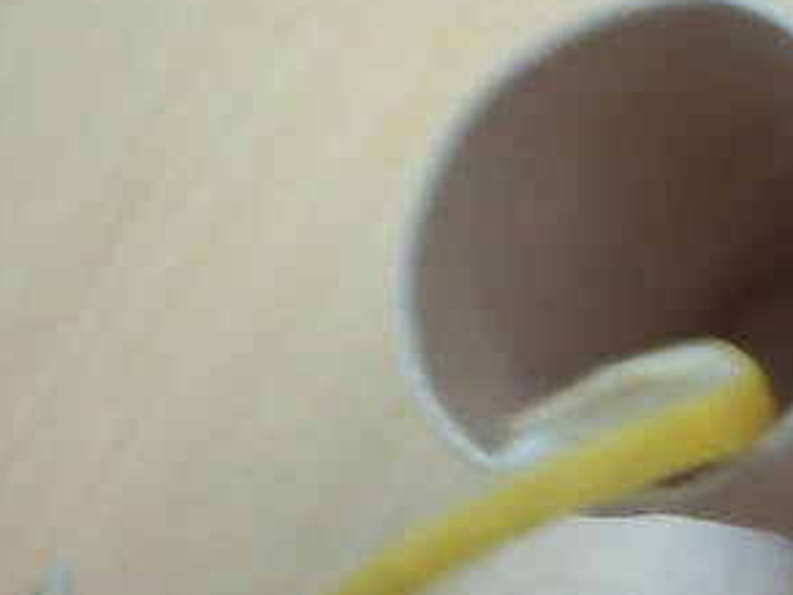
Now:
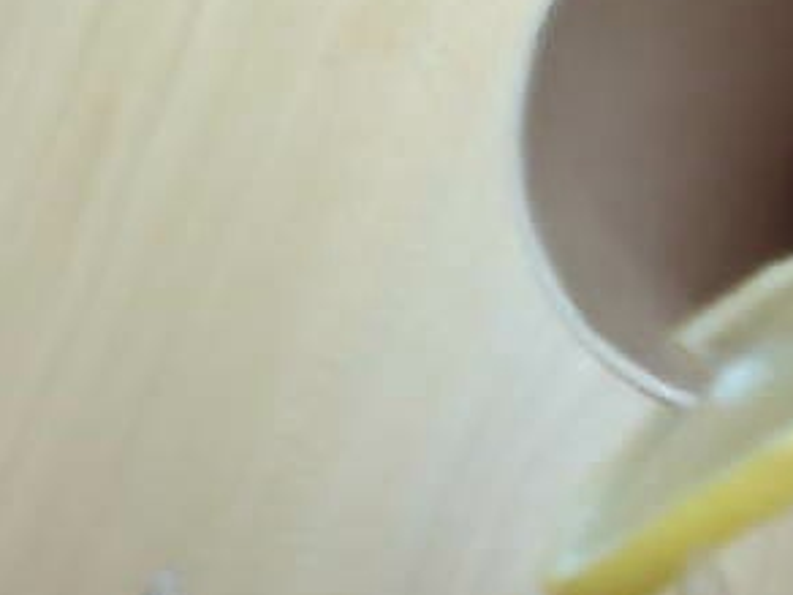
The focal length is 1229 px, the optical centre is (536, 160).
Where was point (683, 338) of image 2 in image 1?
[518, 421]
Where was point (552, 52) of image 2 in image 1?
[454, 160]
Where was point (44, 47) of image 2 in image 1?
[117, 129]
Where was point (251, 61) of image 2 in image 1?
[282, 163]
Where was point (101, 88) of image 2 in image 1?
[155, 170]
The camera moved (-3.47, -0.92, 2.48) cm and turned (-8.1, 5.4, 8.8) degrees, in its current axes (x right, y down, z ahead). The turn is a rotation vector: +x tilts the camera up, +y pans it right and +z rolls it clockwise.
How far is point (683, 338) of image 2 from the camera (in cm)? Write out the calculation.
Same point in image 1: (518, 421)
Lens distortion: small
Without the rotation = (518, 421) rotated by (8.1, -5.4, -8.8) degrees = (430, 253)
Parallax in x = 430 - 683 = -253 px
Pixels from centre = 430 - 536 = -106 px
Depth = (focal length * move right - pixels from centre * move ahead) / parallax = (1229 * (-3.47) - (-106) * 2.48) / (-253) = (-4264.63 - (-262.88)) / (-253) = -4001.75 / (-253) = 15.8 cm
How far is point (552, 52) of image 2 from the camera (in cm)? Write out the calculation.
Same point in image 1: (454, 160)
Lens distortion: small
Without the rotation = (454, 160) rotated by (8.1, -5.4, -8.8) degrees = (323, 7)
Parallax in x = 323 - 552 = -229 px
Pixels from centre = 323 - 536 = -213 px
Depth = (focal length * move right - pixels from centre * move ahead) / parallax = (1229 * (-3.47) - (-213) * 2.48) / (-229) = (-4264.63 - (-528.24)) / (-229) = -3736.39 / (-229) = 16.3 cm
